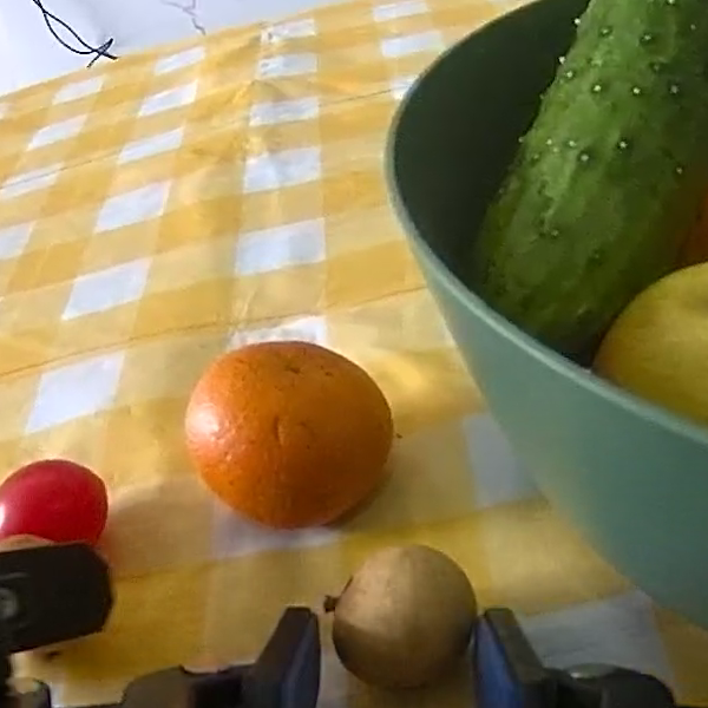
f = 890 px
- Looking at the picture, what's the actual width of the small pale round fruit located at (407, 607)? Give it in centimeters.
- 2.6 cm
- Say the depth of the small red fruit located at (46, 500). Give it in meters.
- 0.191 m
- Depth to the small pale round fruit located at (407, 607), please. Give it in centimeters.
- 13.8 cm
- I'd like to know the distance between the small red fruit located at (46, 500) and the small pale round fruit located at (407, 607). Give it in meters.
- 0.098 m
